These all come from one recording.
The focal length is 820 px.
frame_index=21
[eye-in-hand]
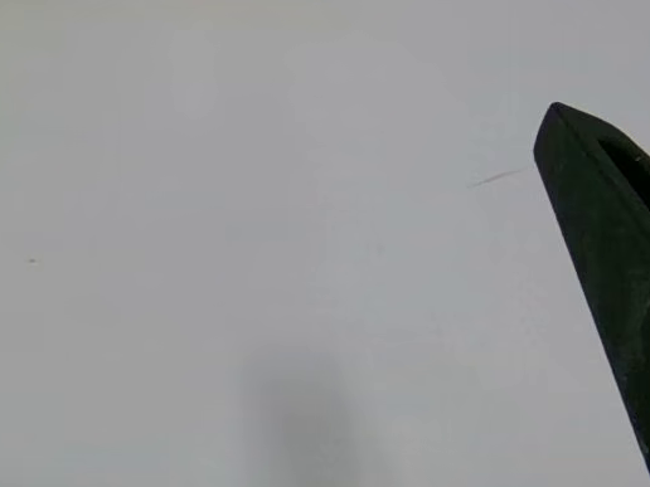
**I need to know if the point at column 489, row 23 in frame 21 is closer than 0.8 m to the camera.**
yes

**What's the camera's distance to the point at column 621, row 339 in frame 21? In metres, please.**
The depth of the point at column 621, row 339 in frame 21 is 0.106 m.

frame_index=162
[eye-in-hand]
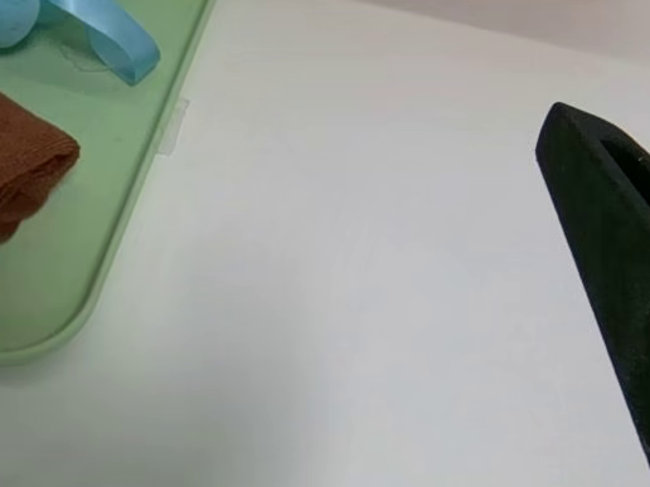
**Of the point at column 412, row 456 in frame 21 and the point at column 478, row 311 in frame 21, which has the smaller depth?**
From the camera's viewpoint, the closer of the point at column 412, row 456 in frame 21 and the point at column 478, row 311 in frame 21 is the point at column 412, row 456 in frame 21.

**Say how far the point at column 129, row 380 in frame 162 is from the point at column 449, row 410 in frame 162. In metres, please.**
In the real scene, the point at column 129, row 380 in frame 162 and the point at column 449, row 410 in frame 162 are separated by 0.109 m, point to point.

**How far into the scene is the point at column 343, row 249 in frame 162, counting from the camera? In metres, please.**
The distance from the camera to the point at column 343, row 249 in frame 162 is 0.321 m.

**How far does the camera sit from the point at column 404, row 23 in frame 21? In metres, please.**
The point at column 404, row 23 in frame 21 sits 0.348 m from the camera.

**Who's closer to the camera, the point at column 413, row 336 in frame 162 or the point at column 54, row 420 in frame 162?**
Comparing the point at column 413, row 336 in frame 162 and the point at column 54, row 420 in frame 162, the smaller distance from the camera belongs to the point at column 54, row 420 in frame 162.

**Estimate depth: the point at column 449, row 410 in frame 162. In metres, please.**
The point at column 449, row 410 in frame 162 is at a depth of 0.298 m.

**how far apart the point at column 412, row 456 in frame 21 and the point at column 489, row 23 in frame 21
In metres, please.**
As the crow flies, the point at column 412, row 456 in frame 21 to the point at column 489, row 23 in frame 21 is 0.208 m.

